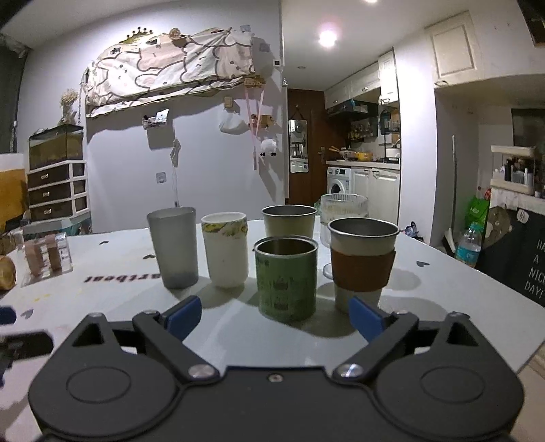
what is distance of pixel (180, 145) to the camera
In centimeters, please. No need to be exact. Somewhere near 119 cm.
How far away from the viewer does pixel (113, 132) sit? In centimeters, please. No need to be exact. Close to 108 cm.
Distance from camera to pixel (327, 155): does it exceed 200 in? nope
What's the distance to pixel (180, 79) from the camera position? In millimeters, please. It's 1048 mm away.
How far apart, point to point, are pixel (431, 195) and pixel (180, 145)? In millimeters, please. I get 1642 mm.
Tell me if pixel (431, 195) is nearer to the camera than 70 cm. nope
